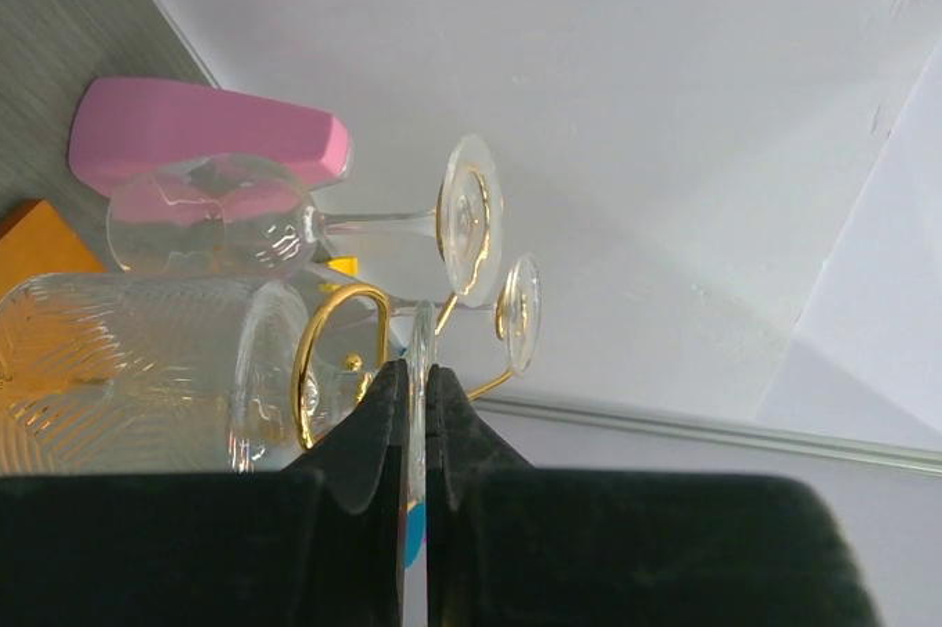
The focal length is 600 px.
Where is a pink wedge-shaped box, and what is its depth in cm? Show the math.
Location: (153, 122)
Edges: (71, 137), (348, 137)
Span in the image = 348 − 71 = 277 px
Actual span ≈ 20.9 cm
Depth = focal length × actual span ÷ span in the image = 600 × 20.9 ÷ 277 = 45.3 cm
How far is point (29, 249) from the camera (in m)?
0.402
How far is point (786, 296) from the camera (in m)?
0.693
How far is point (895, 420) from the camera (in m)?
0.881
